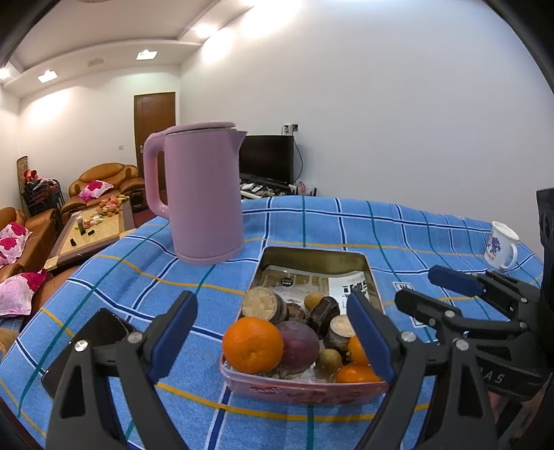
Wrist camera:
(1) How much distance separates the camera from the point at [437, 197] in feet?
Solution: 3.5
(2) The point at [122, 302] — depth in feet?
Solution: 0.8
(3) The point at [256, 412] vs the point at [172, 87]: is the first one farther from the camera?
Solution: no
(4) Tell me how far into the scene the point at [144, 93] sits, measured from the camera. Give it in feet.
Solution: 9.4
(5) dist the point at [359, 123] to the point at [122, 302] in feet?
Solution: 5.5
